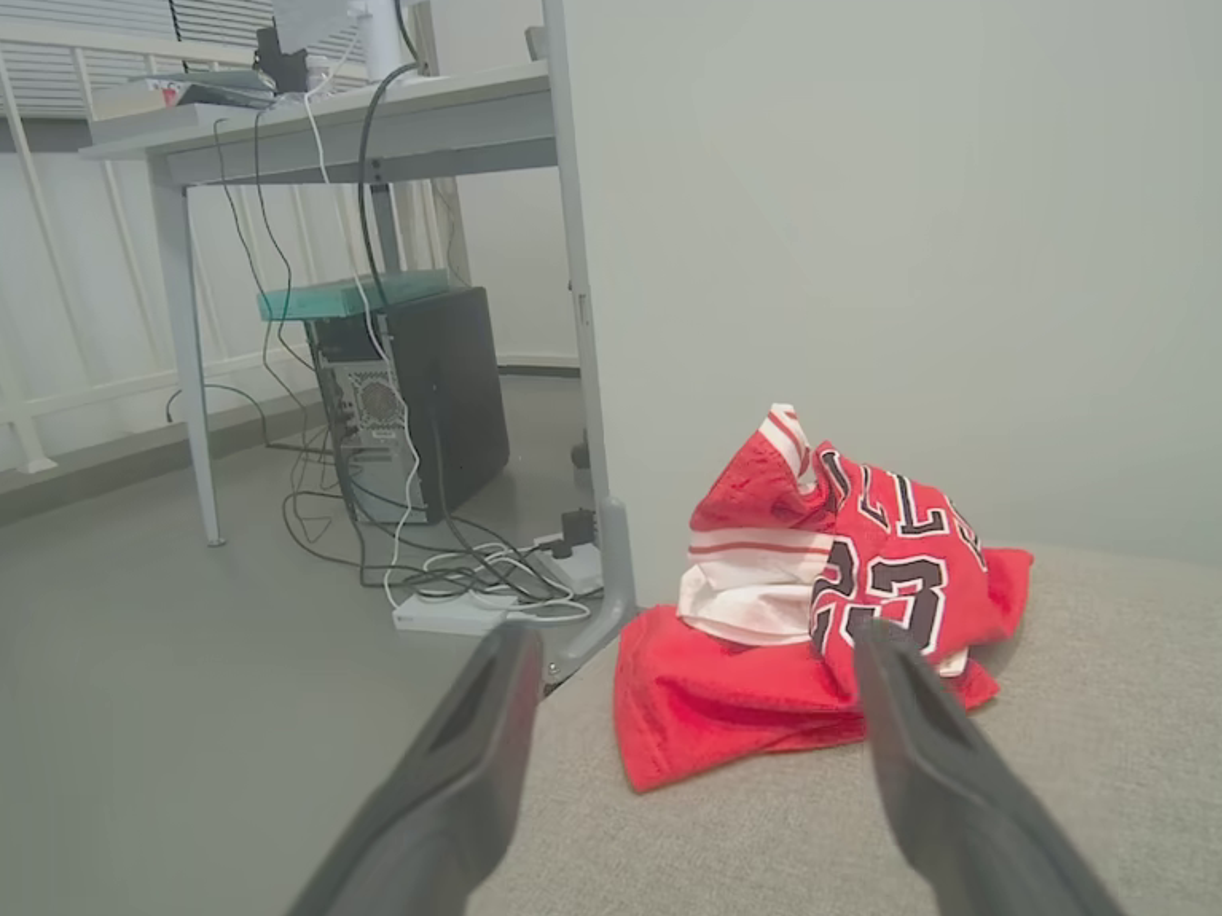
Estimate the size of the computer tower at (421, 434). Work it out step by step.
Physical size: about 45.2 cm
Edges: (396, 305), (438, 520)
Size in pixels = sqrt((438 - 396)^2 + (520 - 305)^2) = 219 px
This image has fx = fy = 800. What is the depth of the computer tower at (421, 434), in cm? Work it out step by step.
Depth = focal length * physical size / size in pixels = 800 * 45.2 / 219 = 165.1 cm
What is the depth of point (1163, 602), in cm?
44.5
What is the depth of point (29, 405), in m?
1.887
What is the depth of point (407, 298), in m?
1.585
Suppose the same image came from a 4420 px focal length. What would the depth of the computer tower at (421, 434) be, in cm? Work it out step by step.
Depth = focal length * physical size / size in pixels = 4420 * 45.2 / 219 = 912.3 cm
